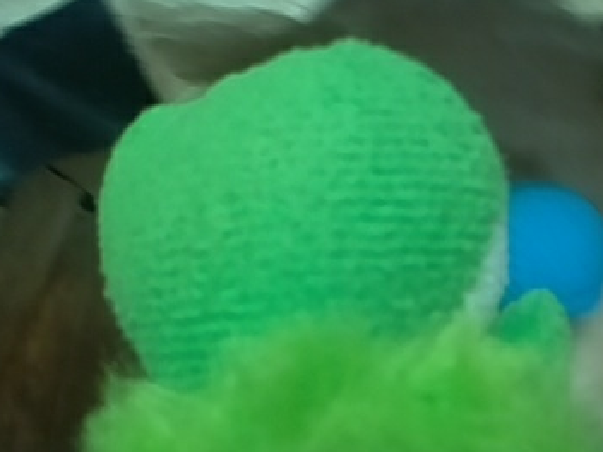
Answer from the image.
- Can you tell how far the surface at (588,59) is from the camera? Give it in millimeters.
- Close to 138 mm.
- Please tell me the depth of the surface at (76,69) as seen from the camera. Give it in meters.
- 0.090 m or so.
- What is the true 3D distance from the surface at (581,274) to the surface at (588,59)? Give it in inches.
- ~2.1 in
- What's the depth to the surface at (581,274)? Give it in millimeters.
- About 146 mm from the camera.
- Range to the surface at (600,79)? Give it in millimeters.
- Maybe 143 mm.
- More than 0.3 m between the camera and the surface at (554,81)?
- No
